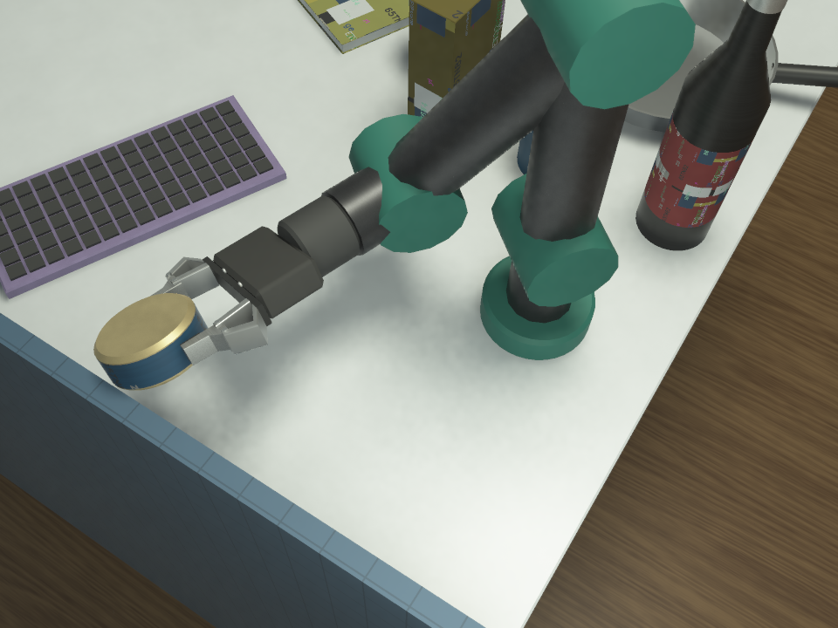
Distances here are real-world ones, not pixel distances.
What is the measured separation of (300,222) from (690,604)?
1202mm

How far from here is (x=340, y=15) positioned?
108.5 cm

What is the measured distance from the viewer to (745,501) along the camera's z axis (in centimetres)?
171.5

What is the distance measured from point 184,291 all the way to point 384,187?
191 millimetres

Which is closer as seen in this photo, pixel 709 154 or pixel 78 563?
pixel 709 154

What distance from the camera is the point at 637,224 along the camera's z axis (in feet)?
3.11

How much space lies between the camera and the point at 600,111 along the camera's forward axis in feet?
1.99

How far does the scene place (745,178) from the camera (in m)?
0.99

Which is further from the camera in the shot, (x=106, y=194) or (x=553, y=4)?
(x=106, y=194)

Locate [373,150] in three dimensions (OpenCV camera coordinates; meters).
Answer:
(-0.039, -0.140, 0.774)

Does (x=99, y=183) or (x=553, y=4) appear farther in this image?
(x=99, y=183)

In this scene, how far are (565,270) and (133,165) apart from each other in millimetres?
485

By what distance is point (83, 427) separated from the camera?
0.81m

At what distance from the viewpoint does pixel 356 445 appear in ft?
2.67

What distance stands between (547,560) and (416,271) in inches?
12.26

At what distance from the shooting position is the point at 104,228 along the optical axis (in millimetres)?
912

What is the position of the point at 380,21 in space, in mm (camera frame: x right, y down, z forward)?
(-46, -348, 1081)
